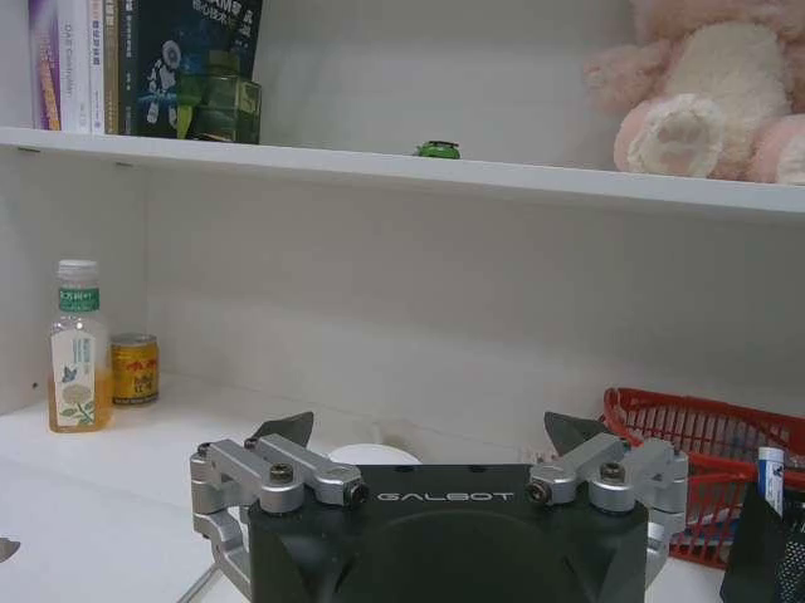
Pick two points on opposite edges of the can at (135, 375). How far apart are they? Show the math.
True span ≈ 9.7 cm
Endpoints: (133, 333), (137, 403)
Span in the image = √((137 - 133)² + (403 - 333)²) = 70 px
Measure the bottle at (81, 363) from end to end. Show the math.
True span ≈ 20.6 cm
Endpoints: (81, 260), (81, 431)
Span in the image = 431 - 260 = 171 px
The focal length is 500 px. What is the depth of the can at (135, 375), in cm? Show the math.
Distance from the camera = focal length · true span / span in the image = 500 · 9.7 / 70 = 69.3 cm
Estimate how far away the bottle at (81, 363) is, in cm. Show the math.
Distance from the camera = focal length · true span / span in the image = 500 · 20.6 / 171 = 60.2 cm
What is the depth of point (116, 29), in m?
0.54
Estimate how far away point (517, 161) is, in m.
0.62
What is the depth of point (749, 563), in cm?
39.3
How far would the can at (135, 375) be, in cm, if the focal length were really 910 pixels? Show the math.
Distance from the camera = focal length · true span / span in the image = 910 · 9.7 / 70 = 126.1 cm
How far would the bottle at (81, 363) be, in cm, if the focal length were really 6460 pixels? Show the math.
Distance from the camera = focal length · true span / span in the image = 6460 · 20.6 / 171 = 778.2 cm
